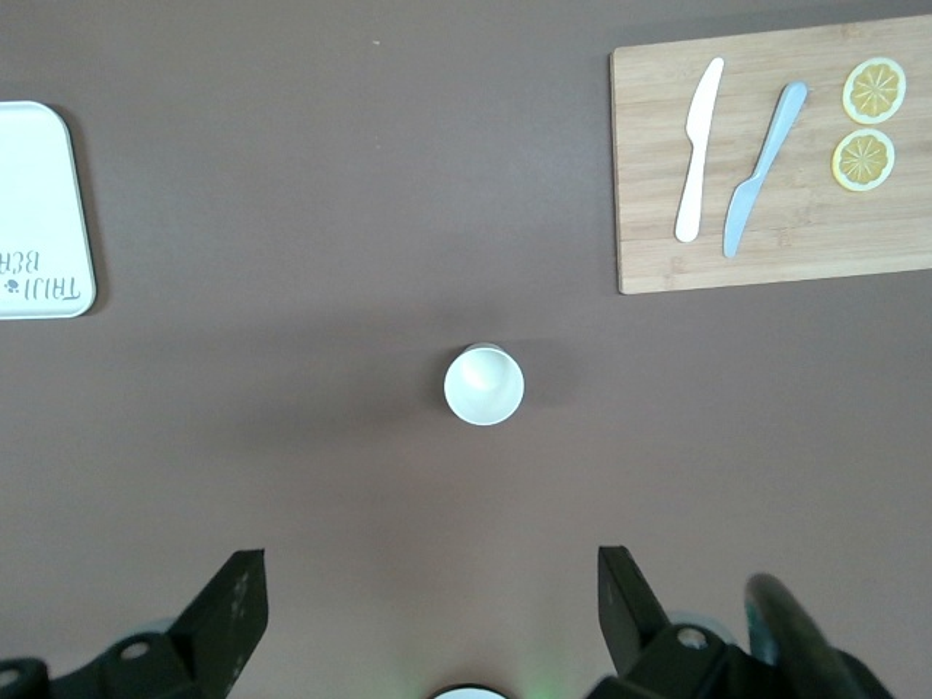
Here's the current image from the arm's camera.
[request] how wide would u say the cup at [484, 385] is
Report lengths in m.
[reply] 0.080 metres.
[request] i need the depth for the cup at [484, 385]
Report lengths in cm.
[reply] 59.9 centimetres.
